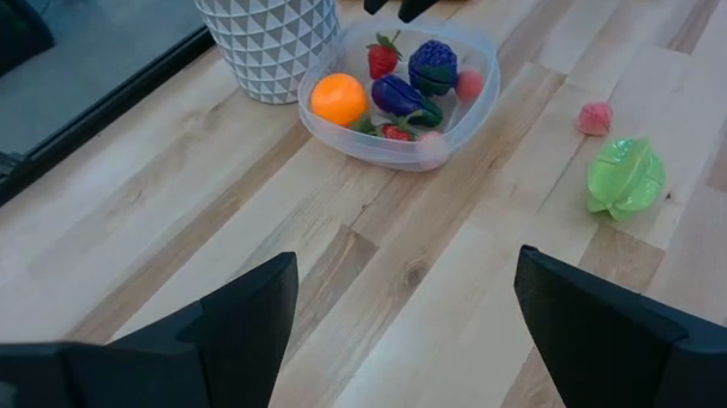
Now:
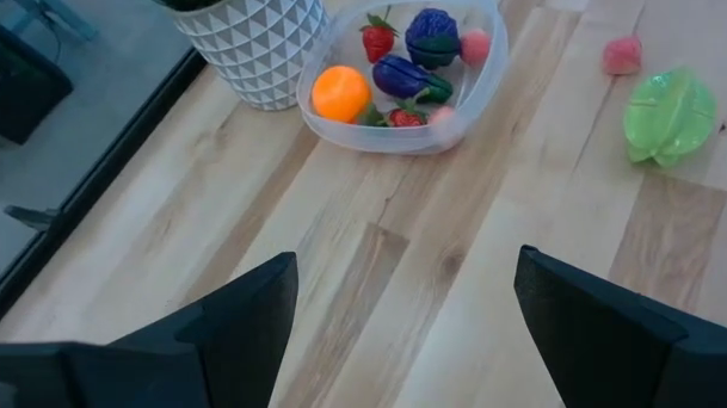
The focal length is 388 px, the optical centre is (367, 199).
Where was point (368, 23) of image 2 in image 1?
[376, 42]
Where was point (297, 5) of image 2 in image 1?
[315, 10]
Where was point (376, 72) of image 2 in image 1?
[376, 87]
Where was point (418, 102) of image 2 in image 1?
[410, 121]
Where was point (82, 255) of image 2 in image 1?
[42, 207]
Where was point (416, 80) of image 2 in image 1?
[411, 102]
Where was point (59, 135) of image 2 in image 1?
[27, 88]
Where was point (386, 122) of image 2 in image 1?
[377, 133]
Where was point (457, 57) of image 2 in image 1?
[452, 90]
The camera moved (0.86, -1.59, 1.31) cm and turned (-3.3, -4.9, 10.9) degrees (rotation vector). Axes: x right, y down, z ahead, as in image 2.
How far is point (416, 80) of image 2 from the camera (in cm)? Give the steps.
Same point in image 1: (411, 102)
Lens distortion: small
With the camera's turn undone = (411, 102) rotated by (3.3, 4.9, -10.9) degrees = (424, 67)
Disparity in y = 67 - 80 = -13 px
Pixels from centre = 67 - 199 = -132 px
Depth = (focal length * move down - pixels from centre * move ahead) / disparity = (388 * (-1.59) - (-132) * 1.31) / (-13) = (-616.92 - (-172.92)) / (-13) = -444 / (-13) = 34.2 cm
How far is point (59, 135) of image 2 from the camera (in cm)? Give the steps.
Same point in image 1: (27, 88)
Lens distortion: small
With the camera's turn undone = (27, 88) rotated by (3.3, 4.9, -10.9) degrees = (62, 132)
Disparity in x = 62 - 59 = 3 px, too small to triangulate
Estimated depth: about 216.1 cm
